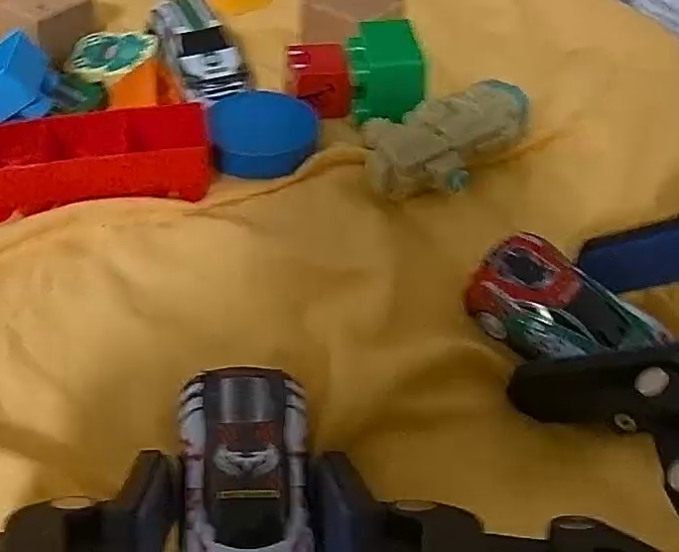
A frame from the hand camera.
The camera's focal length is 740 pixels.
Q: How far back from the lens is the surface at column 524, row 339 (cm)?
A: Around 19.0 cm.
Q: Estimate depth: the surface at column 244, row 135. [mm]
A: 231 mm from the camera.
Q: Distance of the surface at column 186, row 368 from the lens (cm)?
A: Maybe 17.9 cm.
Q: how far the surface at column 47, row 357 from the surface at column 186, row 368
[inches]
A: The distance is about 1.4 in.
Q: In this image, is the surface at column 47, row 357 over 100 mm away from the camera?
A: Yes
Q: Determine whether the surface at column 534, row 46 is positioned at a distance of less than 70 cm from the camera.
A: Yes
